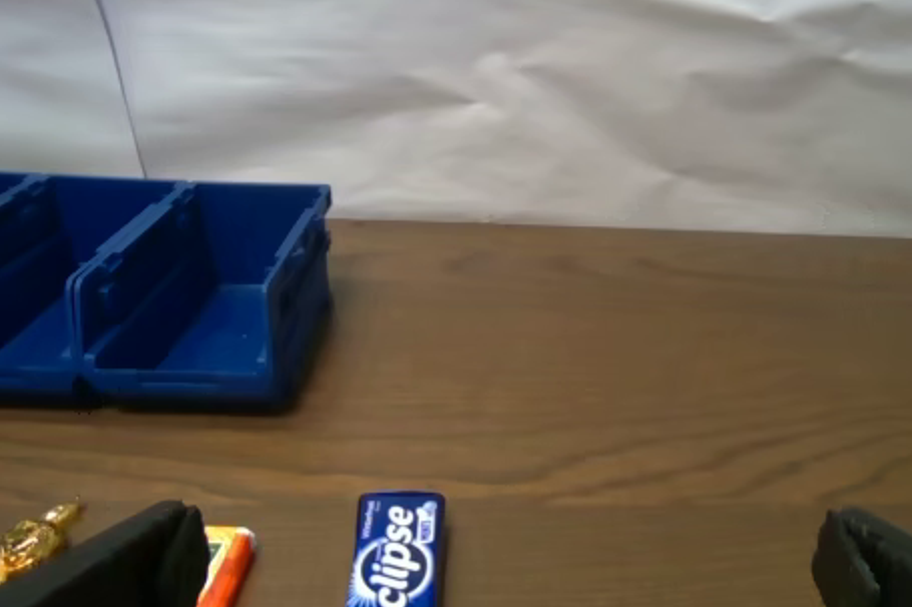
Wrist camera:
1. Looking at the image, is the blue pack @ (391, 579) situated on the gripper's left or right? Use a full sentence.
To grasp the blue pack @ (391, 579), the jaws have to slide left.
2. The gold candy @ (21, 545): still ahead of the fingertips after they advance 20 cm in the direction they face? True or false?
false
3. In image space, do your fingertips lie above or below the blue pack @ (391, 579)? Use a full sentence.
The fingertips appear above the blue pack @ (391, 579) in the photo.
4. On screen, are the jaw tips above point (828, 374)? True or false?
False.
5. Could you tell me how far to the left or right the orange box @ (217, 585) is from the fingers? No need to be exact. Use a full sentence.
The off-center distance of the orange box @ (217, 585) from the gripper centerline is 0.04 m to the left.
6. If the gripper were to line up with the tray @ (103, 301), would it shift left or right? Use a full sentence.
The tray @ (103, 301) is positioned to the gripper's left.
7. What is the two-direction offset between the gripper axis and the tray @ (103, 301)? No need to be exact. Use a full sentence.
To center the tray @ (103, 301) on the tool axis, the gripper moves 0.23 m to the left and 0.09 m down.
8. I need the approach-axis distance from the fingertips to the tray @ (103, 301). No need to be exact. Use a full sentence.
Along where the gripper points, the separation between its tips and the tray @ (103, 301) is 0.23 m.
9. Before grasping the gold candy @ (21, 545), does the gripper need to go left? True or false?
true
